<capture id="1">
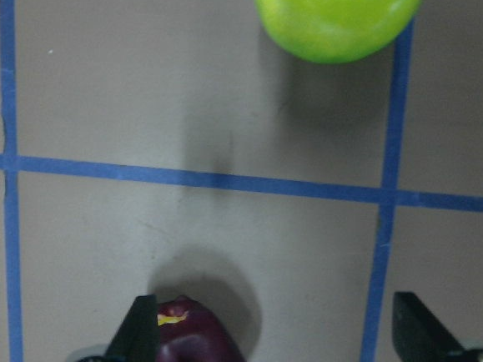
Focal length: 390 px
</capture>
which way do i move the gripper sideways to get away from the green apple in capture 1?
Left
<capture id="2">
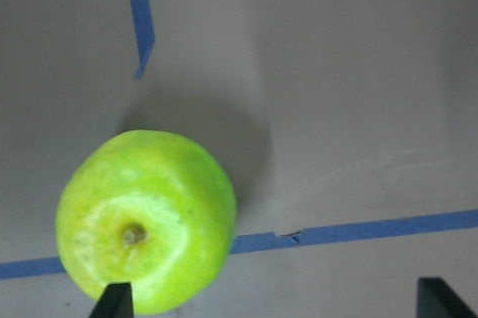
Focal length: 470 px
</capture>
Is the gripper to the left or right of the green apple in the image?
Right
